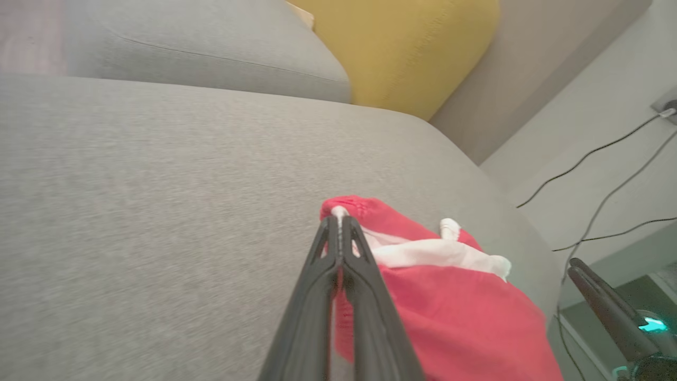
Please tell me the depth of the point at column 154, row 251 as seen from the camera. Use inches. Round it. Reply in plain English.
The distance between the camera and the point at column 154, row 251 comes out to 6 inches.
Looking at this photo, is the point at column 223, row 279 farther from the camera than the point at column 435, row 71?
nope
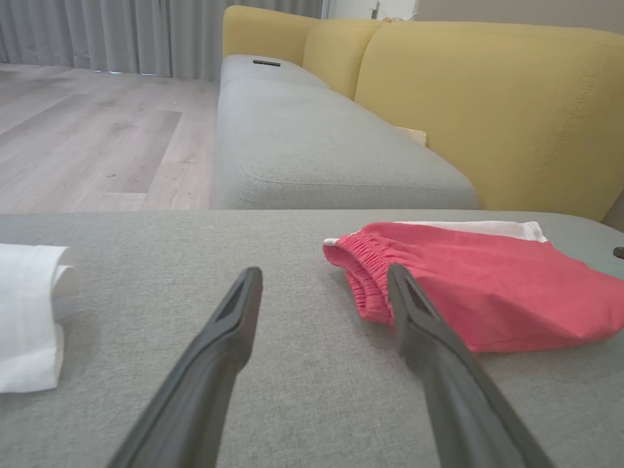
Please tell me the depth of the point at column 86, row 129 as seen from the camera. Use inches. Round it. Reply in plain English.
The distance between the camera and the point at column 86, row 129 comes out to 65 inches.
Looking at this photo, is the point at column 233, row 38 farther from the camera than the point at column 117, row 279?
yep
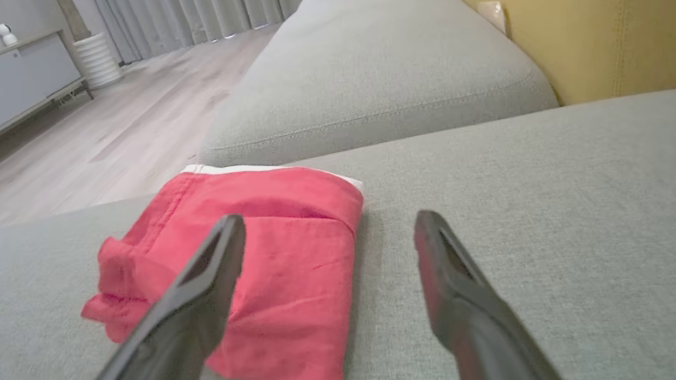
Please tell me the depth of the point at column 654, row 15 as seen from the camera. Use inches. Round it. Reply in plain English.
The distance between the camera and the point at column 654, row 15 comes out to 18 inches.
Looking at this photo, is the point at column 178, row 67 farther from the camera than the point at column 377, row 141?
yep
